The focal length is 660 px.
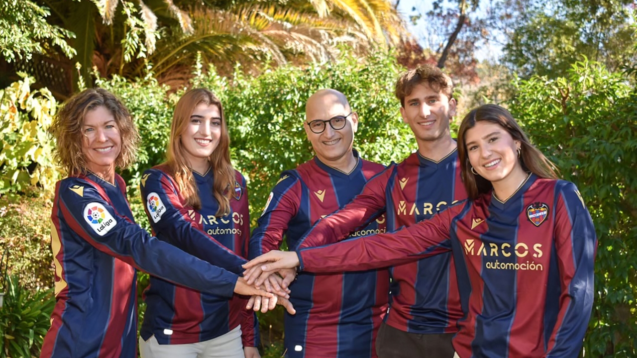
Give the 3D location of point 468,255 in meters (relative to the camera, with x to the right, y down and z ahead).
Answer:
(0.70, 0.36, 3.07)

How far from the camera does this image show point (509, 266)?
9.41 ft

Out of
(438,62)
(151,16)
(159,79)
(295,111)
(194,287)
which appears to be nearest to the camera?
(194,287)

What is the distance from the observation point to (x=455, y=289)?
11.0 ft

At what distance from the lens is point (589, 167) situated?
4.80 meters

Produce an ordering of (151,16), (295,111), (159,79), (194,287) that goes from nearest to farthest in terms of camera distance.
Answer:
(194,287)
(295,111)
(151,16)
(159,79)

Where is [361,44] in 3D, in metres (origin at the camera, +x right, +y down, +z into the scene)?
(1.01, -3.19, 15.62)

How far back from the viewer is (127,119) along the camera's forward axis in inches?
141

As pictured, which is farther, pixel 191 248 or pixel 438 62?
pixel 438 62

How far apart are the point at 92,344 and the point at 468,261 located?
182 cm

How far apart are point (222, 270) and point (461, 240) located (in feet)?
3.97

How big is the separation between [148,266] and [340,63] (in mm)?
4396

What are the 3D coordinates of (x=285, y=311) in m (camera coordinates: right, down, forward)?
(-0.19, 0.77, 3.82)

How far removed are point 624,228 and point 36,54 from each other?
11.3 meters

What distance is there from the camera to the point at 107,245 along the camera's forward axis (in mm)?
3188

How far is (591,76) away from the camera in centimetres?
537

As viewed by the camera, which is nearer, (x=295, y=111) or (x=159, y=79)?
(x=295, y=111)

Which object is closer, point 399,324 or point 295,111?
point 399,324

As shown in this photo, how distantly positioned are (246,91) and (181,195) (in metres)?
4.18

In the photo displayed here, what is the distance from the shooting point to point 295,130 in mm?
7035

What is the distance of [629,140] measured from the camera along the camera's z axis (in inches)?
183

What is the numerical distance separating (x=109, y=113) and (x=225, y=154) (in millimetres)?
848

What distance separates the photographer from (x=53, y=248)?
3.25 metres
